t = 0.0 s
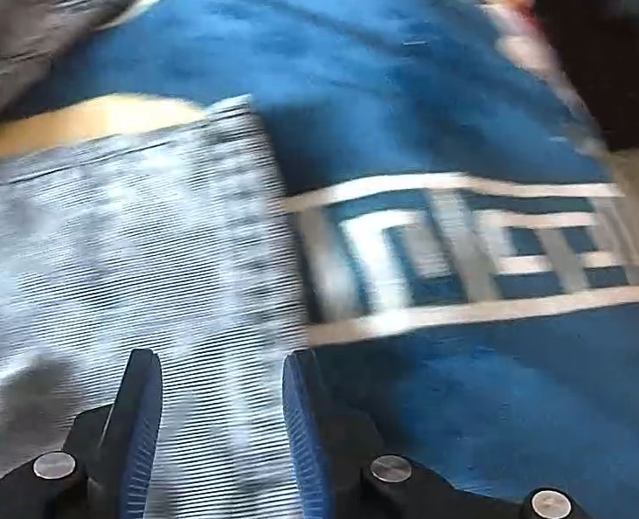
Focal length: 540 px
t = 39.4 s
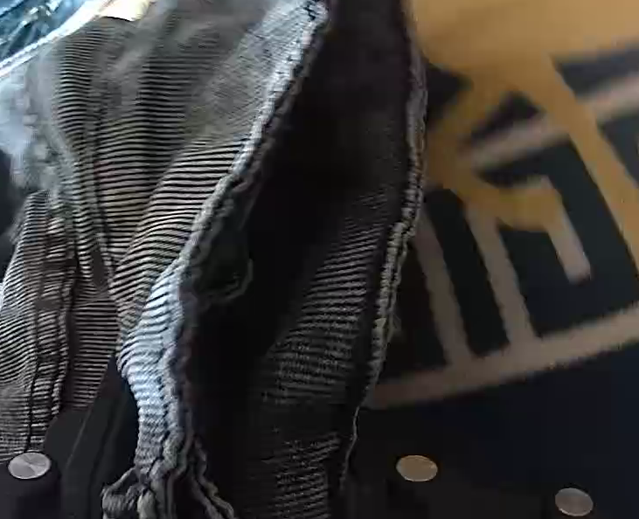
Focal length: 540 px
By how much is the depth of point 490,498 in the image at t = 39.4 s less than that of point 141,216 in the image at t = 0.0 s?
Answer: 4.1 inches
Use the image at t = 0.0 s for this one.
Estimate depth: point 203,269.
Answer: ~6.8 inches
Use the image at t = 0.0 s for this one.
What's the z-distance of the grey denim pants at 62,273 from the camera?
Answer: ~6.8 inches
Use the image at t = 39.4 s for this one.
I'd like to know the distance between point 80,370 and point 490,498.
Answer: ~3.5 inches
